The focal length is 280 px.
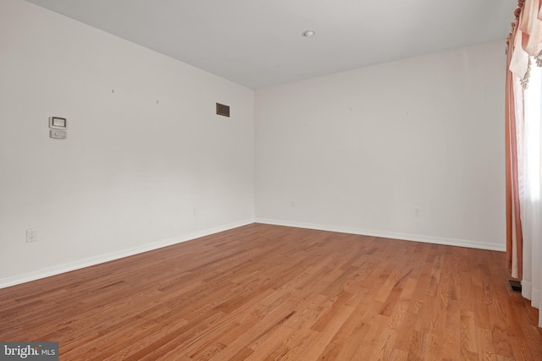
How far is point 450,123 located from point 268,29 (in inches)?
108

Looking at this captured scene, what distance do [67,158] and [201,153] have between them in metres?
1.87

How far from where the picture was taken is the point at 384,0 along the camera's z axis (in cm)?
269

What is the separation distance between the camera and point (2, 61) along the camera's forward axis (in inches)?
101

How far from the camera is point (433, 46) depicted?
374cm

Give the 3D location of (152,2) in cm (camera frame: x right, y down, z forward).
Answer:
(-113, -171, 271)

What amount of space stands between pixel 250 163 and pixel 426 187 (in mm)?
3118

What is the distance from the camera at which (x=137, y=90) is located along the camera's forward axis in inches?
144

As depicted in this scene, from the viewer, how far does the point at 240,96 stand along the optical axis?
5.41 meters

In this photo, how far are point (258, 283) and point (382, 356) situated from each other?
4.17 ft

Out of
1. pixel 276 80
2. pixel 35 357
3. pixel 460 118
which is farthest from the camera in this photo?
pixel 276 80

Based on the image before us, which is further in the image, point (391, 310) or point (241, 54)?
point (241, 54)

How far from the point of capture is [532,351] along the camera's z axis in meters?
1.58

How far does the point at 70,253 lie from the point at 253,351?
2.49m

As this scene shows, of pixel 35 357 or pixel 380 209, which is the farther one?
pixel 380 209

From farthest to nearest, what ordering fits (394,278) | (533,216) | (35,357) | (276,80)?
(276,80)
(394,278)
(533,216)
(35,357)

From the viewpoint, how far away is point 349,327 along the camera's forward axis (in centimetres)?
185

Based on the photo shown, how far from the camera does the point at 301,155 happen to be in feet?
17.0

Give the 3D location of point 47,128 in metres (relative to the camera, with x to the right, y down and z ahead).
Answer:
(-2.24, -0.52, 2.84)

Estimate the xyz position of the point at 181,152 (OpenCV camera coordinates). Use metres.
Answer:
(-1.33, -0.42, 4.21)

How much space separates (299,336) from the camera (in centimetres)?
175

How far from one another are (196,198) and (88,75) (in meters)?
2.14

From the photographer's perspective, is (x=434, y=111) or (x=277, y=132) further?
(x=277, y=132)
